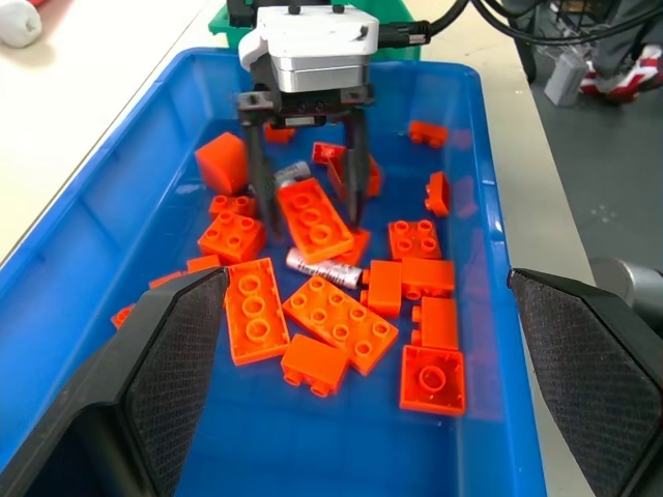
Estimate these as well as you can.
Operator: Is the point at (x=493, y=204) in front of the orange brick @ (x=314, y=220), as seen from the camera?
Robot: yep
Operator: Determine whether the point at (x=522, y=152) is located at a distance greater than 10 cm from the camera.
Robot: yep
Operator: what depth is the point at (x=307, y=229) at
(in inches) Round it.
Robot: Looks like 9 in.
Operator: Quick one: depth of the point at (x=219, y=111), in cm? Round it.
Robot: I'd say 34 cm.
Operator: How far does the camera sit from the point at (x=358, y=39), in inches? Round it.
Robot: The point at (x=358, y=39) sits about 7 in away.
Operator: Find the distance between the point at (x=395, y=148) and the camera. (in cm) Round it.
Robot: It's roughly 31 cm from the lens.
